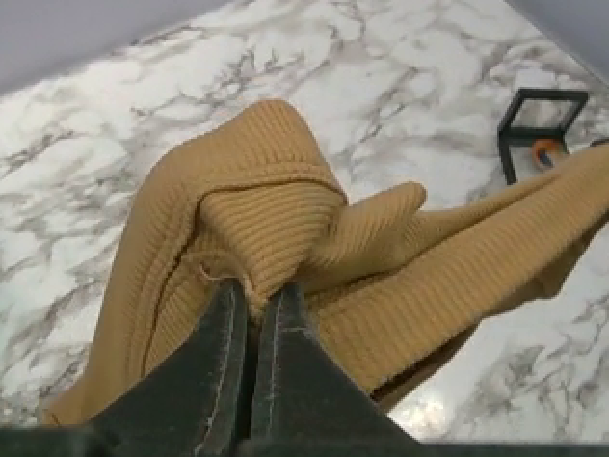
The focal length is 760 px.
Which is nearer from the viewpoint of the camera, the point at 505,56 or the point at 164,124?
the point at 164,124

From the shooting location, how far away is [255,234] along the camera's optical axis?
14.2 centimetres

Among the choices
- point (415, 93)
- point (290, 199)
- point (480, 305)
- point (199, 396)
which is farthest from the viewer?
point (415, 93)

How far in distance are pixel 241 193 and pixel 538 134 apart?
2.232ft

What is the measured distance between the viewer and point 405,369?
0.507 ft

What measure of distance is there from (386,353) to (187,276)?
1.68 inches

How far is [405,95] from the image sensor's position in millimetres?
801

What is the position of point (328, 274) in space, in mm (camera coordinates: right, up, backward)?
(5, -9, -152)

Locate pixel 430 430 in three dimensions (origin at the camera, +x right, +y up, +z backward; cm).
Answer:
(10.0, -16.0, -60.4)

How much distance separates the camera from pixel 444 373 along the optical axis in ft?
2.08

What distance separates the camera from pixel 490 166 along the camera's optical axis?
29.89 inches

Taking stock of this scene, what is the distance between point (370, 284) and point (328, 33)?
714 millimetres

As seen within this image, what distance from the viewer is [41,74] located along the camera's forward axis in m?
0.76

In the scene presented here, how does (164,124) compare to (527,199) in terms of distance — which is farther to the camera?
(164,124)

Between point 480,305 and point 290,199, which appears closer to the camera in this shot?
point 290,199

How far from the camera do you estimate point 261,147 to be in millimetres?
158

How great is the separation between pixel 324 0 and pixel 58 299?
0.46m

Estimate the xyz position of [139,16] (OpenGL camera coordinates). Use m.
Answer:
(-0.174, 0.224, -0.785)

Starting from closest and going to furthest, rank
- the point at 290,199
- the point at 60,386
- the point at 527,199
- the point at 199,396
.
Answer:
1. the point at 199,396
2. the point at 290,199
3. the point at 527,199
4. the point at 60,386

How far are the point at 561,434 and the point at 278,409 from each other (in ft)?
1.93

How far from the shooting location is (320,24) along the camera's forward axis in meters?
0.85

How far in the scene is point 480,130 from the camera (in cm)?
78.6

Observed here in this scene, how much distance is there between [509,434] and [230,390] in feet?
1.86
